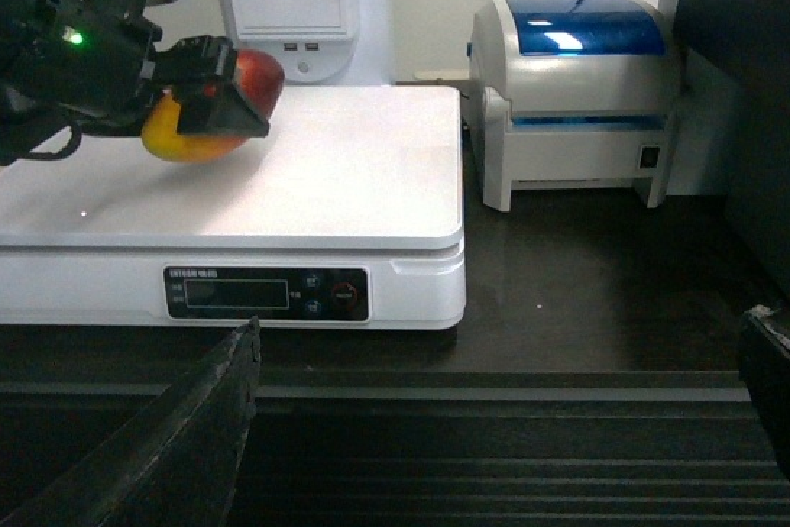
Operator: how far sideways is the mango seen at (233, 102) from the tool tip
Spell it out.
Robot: Fourteen centimetres left.
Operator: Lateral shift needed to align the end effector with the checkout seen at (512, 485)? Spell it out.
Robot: Four centimetres right.
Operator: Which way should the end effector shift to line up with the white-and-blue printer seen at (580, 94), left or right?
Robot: Right.
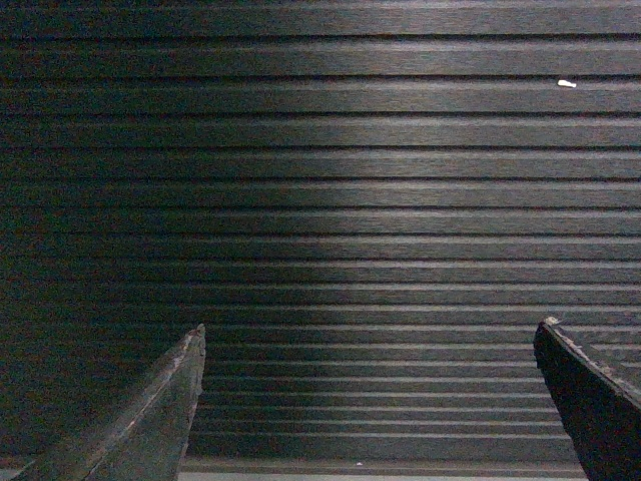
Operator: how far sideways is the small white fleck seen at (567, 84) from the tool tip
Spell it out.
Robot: Fourteen centimetres right.
